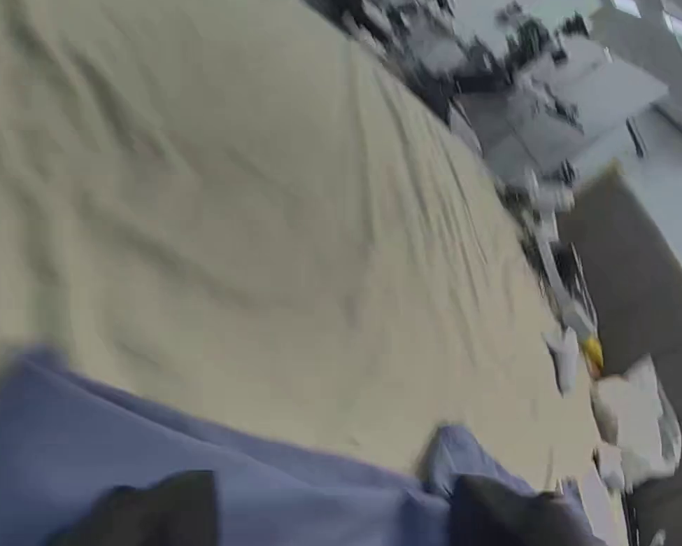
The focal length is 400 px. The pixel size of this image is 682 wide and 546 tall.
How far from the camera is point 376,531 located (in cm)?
19.1

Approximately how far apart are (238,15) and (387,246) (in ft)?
1.298

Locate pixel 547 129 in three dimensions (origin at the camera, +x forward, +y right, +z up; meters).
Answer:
(2.936, 1.722, 1.242)

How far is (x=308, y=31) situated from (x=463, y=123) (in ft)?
7.405

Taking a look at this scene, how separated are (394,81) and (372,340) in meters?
0.824

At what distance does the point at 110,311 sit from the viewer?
6.18 inches

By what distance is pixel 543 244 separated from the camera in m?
0.858

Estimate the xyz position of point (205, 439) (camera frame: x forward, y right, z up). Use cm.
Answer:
(15.4, -5.9, -7.1)

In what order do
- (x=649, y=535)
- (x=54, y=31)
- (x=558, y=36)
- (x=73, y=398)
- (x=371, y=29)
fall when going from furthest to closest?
1. (x=371, y=29)
2. (x=558, y=36)
3. (x=649, y=535)
4. (x=54, y=31)
5. (x=73, y=398)

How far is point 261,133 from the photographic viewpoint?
328 mm

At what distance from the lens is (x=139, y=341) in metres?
0.160

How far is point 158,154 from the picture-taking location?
0.750 feet

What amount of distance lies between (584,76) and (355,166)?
361.4cm

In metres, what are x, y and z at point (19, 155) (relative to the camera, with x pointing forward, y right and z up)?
(0.157, -0.165, 0.066)

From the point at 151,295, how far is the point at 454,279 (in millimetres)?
358

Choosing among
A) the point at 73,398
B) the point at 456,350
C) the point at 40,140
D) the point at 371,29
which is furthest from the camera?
the point at 371,29

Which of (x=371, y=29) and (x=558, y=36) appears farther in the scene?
(x=371, y=29)

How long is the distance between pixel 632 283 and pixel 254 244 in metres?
1.077

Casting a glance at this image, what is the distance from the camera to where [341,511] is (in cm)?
18.1

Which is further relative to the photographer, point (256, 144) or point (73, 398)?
point (256, 144)

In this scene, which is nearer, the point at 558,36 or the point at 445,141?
the point at 445,141

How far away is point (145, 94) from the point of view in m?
0.249

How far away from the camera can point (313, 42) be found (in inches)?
24.63
